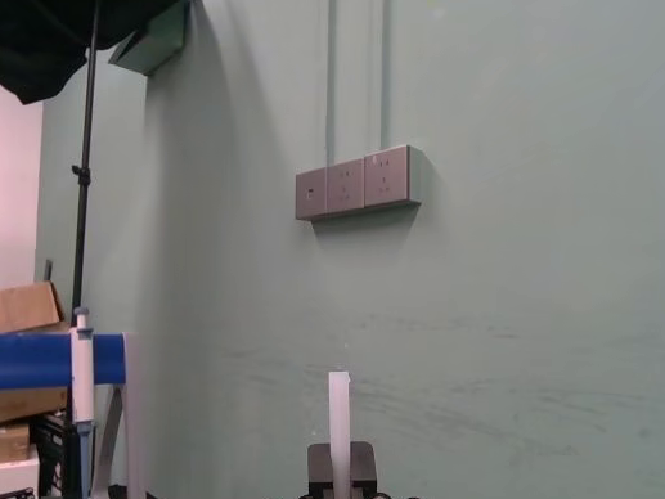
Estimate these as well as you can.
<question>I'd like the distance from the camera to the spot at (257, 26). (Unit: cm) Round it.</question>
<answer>121cm</answer>
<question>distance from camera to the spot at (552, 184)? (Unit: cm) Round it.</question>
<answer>68cm</answer>
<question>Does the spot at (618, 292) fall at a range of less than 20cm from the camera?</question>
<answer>nope</answer>
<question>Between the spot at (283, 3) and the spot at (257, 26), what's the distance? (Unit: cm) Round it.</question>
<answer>10cm</answer>
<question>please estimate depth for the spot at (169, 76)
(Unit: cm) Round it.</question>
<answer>153cm</answer>
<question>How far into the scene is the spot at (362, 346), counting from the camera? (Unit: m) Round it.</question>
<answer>0.88m</answer>
